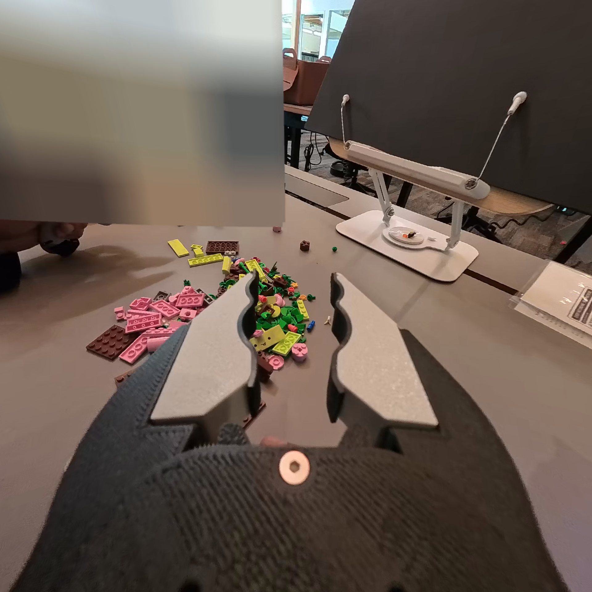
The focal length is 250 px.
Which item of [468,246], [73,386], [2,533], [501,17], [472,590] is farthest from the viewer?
[468,246]

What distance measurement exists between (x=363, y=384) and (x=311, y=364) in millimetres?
182

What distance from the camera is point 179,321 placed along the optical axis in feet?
0.853

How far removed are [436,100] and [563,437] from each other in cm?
37.8

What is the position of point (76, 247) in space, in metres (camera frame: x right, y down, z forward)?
(-0.304, -0.067, 0.344)

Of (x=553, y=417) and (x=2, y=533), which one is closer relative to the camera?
(x=2, y=533)

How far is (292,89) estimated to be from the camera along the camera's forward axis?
2.006m

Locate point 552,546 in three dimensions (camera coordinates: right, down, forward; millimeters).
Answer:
(165, 161, 160)

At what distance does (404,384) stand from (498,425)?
0.223 metres

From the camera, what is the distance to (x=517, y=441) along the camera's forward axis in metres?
0.207

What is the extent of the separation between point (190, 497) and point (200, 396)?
25mm

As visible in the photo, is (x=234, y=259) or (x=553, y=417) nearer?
(x=553, y=417)

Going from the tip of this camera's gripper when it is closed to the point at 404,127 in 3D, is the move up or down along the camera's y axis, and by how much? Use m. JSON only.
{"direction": "up", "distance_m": 0.211}

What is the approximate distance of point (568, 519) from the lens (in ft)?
0.559

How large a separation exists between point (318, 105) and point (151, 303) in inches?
17.05

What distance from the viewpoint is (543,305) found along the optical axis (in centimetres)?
34.9

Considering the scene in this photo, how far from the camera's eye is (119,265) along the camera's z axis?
0.339 meters

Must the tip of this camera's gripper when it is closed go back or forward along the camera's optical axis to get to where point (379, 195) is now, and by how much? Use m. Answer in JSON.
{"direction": "forward", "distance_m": 0.308}

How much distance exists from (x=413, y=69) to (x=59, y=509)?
48.0cm

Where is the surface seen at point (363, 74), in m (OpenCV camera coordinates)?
(0.103, -0.336, 0.377)

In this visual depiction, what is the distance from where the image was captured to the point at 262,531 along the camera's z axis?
0.137 ft

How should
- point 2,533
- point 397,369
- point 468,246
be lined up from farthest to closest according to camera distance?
point 468,246 → point 2,533 → point 397,369

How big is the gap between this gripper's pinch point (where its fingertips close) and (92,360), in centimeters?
21.8

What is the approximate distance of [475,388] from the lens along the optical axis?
242 mm

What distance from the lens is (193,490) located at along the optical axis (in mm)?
47

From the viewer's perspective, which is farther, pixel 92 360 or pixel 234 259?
pixel 234 259

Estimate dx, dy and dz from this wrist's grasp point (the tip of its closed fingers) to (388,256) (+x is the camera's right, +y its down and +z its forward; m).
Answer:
(0.154, -0.051, 0.258)
